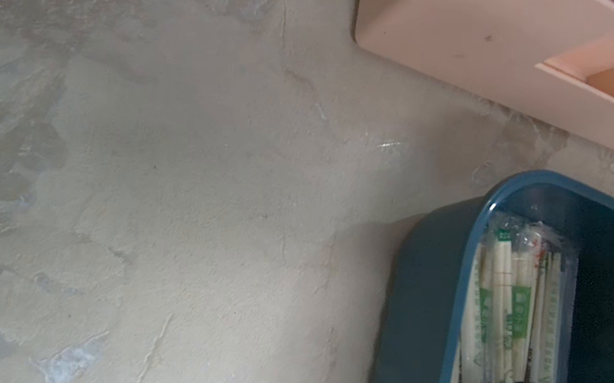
(1) Point (292, 36) is it farther from camera than point (60, 238)? Reply YES or NO.
Solution: YES
(2) Point (423, 175) or point (404, 306): which one is nearer the camera?
Solution: point (404, 306)
(3) Guess how far point (38, 103) is from the lens.
Solution: 178 mm
(4) Point (404, 306) from point (463, 134), distance?
Solution: 113 mm
(5) How far back from point (255, 222) is point (463, 134) along the optical axis?
Solution: 57 mm
